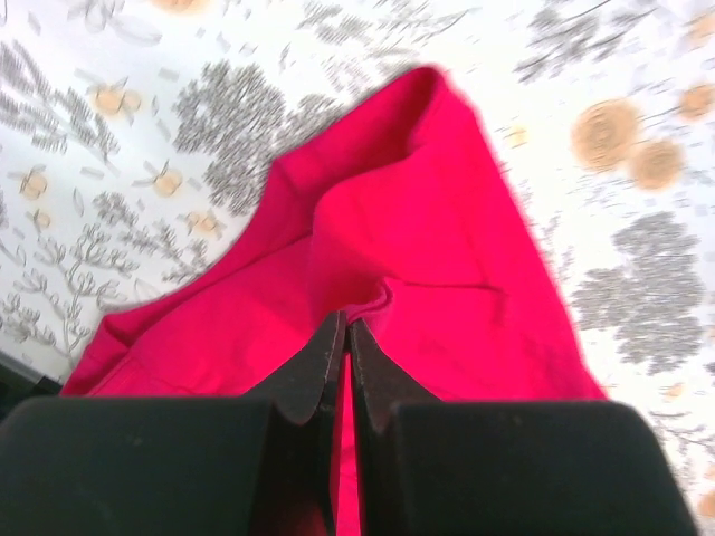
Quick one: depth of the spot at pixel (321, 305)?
0.250 metres
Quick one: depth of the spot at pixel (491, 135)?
0.241 metres
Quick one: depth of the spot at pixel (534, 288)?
0.271 metres
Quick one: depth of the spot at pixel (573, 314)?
0.292 metres
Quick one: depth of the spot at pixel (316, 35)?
0.214 metres
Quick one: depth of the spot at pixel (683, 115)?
0.247 metres
